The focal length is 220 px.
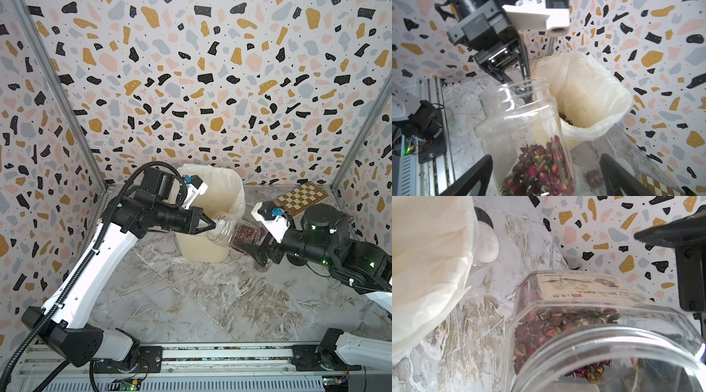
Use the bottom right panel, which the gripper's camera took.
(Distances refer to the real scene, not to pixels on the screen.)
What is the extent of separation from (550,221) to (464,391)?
56.1 cm

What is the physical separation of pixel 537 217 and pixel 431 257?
0.597 m

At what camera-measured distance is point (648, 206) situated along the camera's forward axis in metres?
0.644

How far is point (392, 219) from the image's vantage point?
183 millimetres

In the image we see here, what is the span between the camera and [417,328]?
0.109 metres

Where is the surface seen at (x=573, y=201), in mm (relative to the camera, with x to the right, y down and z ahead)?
(71, -273, 704)

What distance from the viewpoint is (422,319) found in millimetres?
111

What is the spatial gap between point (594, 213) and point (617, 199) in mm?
72

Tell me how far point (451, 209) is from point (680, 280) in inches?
7.58

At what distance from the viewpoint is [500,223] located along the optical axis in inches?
22.93

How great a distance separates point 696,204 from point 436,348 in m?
0.681

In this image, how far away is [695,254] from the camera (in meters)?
0.195

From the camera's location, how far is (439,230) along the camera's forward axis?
6.11 inches

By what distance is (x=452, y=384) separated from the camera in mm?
411

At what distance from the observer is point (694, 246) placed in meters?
0.194

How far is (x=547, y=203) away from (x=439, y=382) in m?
0.586

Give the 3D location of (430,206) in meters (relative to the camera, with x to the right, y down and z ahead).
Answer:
(-0.093, -0.064, 0.158)

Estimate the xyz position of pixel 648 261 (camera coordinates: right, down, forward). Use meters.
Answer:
(0.290, -0.094, 0.729)
